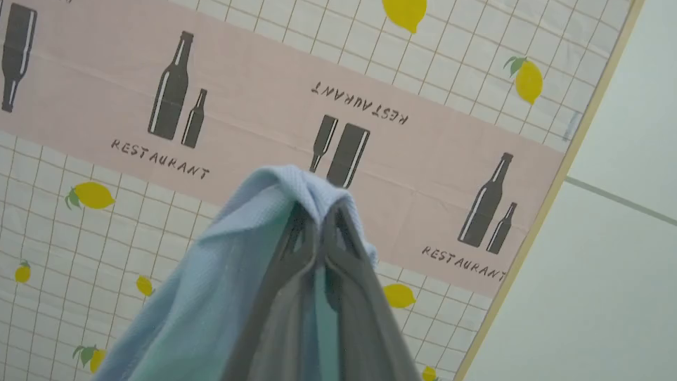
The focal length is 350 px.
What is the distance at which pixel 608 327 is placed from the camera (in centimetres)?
95.7

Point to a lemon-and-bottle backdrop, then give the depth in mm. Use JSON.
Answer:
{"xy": [69, 84], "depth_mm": 527}

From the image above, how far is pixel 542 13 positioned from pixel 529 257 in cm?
55.9

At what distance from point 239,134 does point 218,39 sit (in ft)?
0.524

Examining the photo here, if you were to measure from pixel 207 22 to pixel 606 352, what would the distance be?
1.269m

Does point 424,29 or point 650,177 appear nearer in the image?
point 424,29

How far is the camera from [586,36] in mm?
612

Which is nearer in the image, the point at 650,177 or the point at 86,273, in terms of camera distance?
the point at 86,273

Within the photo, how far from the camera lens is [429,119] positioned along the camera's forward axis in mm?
612

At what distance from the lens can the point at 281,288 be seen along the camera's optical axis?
72 millimetres

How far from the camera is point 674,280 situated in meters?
0.944

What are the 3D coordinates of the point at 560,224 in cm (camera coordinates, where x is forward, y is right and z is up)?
(87.0, 53.6, -8.2)

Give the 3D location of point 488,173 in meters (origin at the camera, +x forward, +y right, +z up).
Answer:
(0.647, 0.271, 0.032)

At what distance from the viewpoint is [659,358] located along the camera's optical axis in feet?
3.289

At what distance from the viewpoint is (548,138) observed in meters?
0.645

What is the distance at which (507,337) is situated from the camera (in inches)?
36.65

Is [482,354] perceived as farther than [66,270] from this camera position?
Yes

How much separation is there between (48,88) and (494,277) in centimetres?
88.1

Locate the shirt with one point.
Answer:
(188, 323)
